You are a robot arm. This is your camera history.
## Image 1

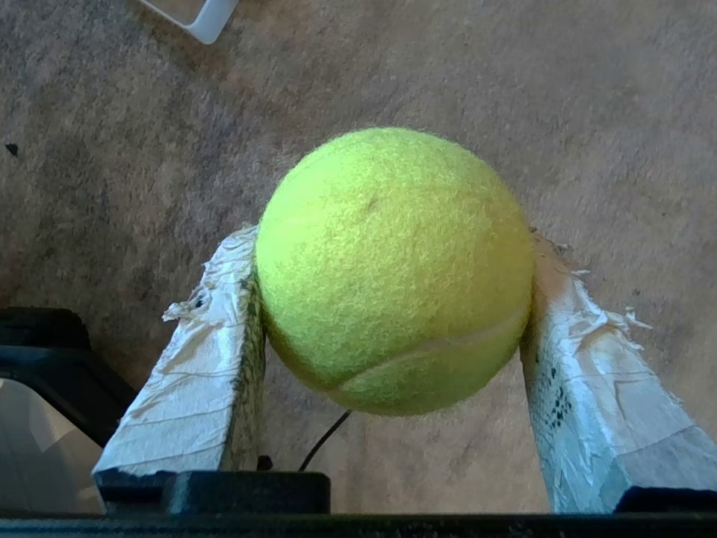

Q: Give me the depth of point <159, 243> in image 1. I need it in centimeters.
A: Around 54.5 centimetres.
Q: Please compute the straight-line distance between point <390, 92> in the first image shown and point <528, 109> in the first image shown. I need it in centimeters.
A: Around 15.8 centimetres.
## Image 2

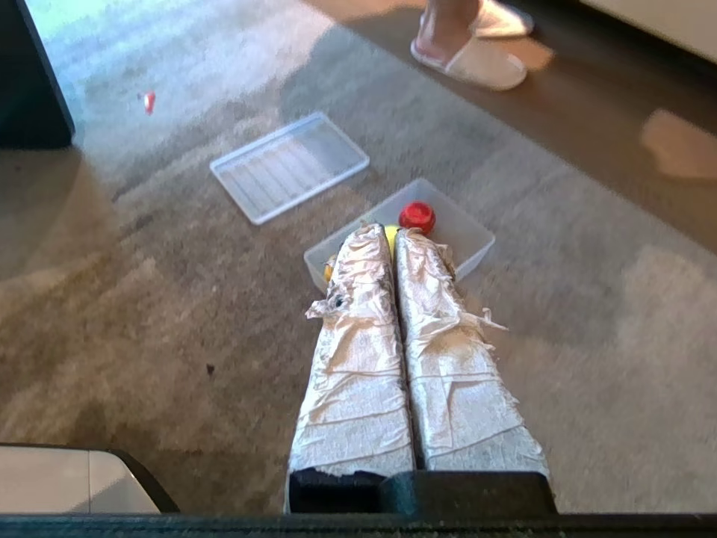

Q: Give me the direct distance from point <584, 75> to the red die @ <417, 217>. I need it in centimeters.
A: Around 67.8 centimetres.
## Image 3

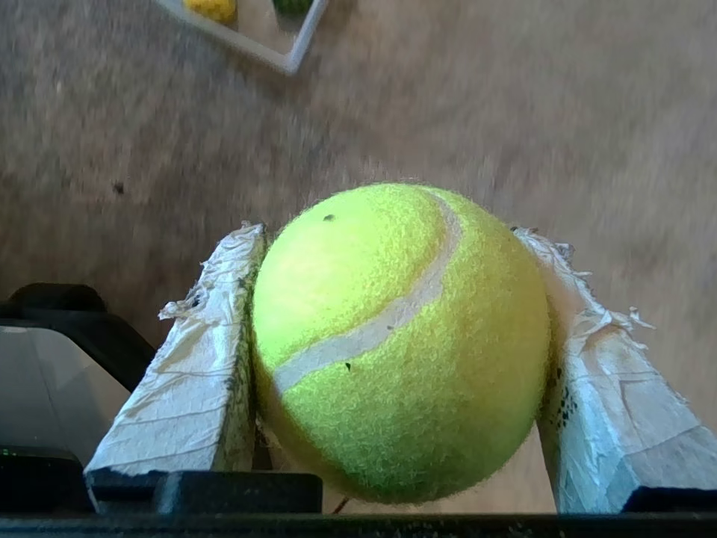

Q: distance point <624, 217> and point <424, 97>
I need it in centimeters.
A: Around 29.0 centimetres.
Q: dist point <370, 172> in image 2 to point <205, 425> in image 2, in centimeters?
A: Around 56.2 centimetres.
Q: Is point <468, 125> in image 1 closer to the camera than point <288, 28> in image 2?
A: Yes.
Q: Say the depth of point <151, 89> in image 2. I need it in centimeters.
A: Around 109.3 centimetres.
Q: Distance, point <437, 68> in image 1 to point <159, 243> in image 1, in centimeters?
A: Around 37.3 centimetres.
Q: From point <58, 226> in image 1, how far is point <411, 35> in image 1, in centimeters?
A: Around 45.7 centimetres.
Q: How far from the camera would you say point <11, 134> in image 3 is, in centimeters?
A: Around 57.9 centimetres.
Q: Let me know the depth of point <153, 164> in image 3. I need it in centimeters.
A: Around 58.4 centimetres.
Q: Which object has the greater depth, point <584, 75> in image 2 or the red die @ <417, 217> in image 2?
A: Point <584, 75> in image 2.
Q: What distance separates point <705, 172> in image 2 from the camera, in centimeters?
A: Around 100.8 centimetres.
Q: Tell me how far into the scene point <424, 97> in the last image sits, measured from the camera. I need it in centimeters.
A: Around 58.6 centimetres.
